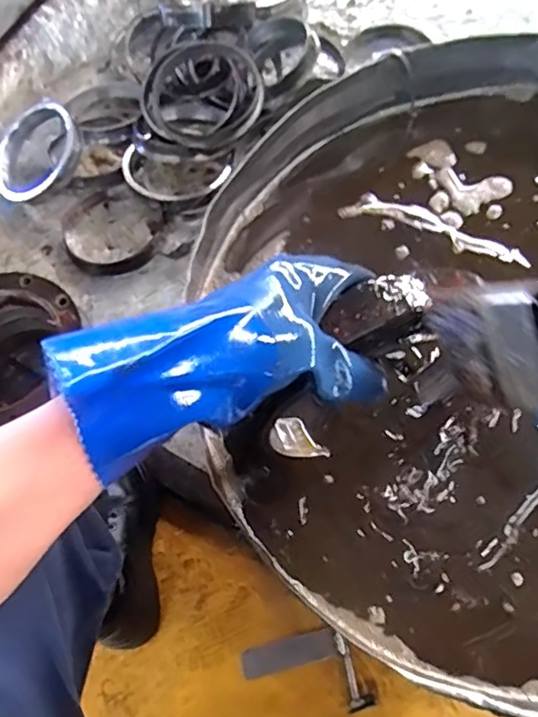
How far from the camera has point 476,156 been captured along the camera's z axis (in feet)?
1.97

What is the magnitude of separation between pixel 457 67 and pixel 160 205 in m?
0.52

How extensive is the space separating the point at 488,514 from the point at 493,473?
0.03 metres

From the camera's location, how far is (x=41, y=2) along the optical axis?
116.8cm

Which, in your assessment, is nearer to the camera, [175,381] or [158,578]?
[175,381]

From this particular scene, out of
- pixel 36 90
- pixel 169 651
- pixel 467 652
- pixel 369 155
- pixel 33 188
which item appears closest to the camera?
pixel 467 652

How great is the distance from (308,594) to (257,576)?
35.2cm

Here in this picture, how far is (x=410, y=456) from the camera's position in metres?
0.49

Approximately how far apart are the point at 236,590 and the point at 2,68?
1010 mm

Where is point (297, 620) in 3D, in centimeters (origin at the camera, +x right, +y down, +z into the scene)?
(3.7, 33.9, 76.3)

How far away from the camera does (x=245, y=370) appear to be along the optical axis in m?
0.33

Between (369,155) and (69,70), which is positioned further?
(69,70)

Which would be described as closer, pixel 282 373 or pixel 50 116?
pixel 282 373

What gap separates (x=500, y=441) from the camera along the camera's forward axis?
19.34 inches

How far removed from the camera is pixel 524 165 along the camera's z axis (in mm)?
591

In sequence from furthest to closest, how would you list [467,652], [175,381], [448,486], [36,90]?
[36,90], [448,486], [467,652], [175,381]

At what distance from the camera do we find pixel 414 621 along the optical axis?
17.51 inches

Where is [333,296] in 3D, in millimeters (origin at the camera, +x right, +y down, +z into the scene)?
(40, -38, 369)

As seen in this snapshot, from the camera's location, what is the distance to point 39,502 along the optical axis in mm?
319

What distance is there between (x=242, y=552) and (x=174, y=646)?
0.480 feet

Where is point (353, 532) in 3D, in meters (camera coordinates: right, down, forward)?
(0.068, 0.140, 0.476)

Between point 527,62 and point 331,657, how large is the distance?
698mm

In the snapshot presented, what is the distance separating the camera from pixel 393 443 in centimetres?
49.7
